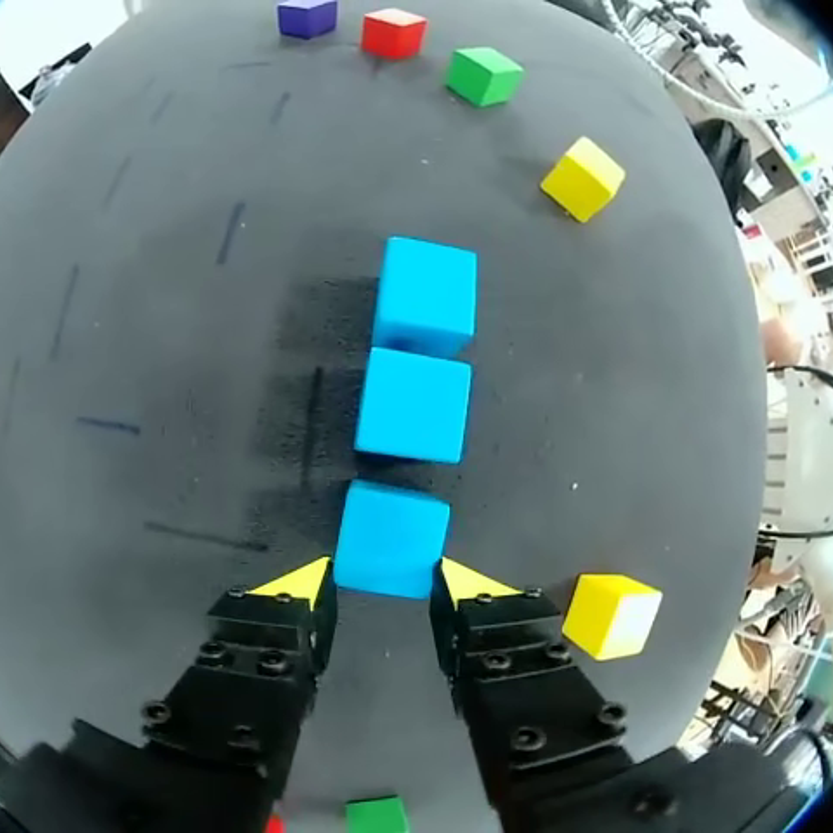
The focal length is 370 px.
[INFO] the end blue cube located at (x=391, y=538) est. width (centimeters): 3.2
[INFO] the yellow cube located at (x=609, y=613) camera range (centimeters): 11.0
